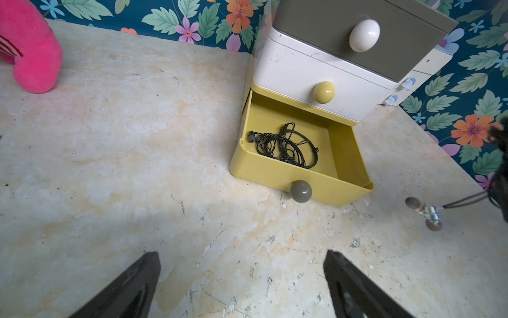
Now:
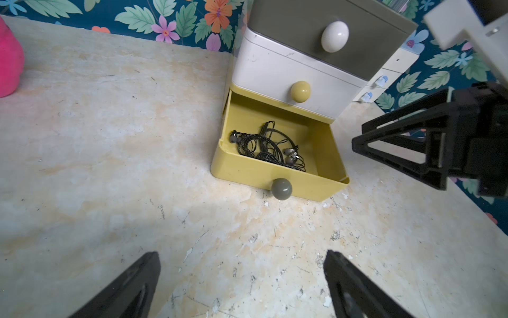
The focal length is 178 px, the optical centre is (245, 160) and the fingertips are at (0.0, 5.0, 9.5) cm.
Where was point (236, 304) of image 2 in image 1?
[252, 304]
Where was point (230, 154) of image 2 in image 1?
[249, 154]
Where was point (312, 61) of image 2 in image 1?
[338, 61]
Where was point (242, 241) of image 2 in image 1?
[259, 241]
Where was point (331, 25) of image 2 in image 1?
[361, 24]
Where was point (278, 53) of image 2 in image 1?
[302, 53]
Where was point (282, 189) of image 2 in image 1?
[301, 192]
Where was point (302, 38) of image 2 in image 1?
[329, 37]
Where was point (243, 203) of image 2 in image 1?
[261, 204]
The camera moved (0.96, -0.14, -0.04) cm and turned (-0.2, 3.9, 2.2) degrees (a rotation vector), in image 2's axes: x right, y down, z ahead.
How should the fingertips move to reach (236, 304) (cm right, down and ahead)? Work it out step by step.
In image 1: (252, 304)
Lens distortion: small
With the camera's turn undone = (252, 304) rotated by (0.2, -3.9, -2.2) degrees = (245, 303)
Shift in x = 245 − 236 = 9 px, too small to triangulate
Depth ≈ 18.4 cm
Right of the camera ≈ -0.9 cm
Down from the camera ≈ 14.0 cm
From the fingertips = (right, down, depth) − fingertips = (-0.9, 14.0, 18.4) − (0.0, 5.0, 9.5) = (-0.9, 9.0, 8.9) cm
Between the fingers? no
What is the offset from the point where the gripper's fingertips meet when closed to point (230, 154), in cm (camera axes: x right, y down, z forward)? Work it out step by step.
In image 1: (249, 154)
Lens distortion: small
With the camera's turn undone = (249, 154) rotated by (0.2, -3.9, -2.2) degrees = (237, 153)
Shift in x = 237 − 230 = 7 px, too small to triangulate
Depth ≈ 21.7 cm
Right of the camera = (x − centre x) × depth / focal length = (230 − 245) × 21.7 / 178 = -1.8 cm
Down from the camera = (y − centre y) × depth / focal length = (154 − 160) × 21.7 / 178 = -0.7 cm
From the fingertips = (right, down, depth) − fingertips = (-1.8, -0.7, 21.7) − (0.0, 5.0, 9.5) = (-1.8, -5.7, 12.2) cm
Between the fingers? no
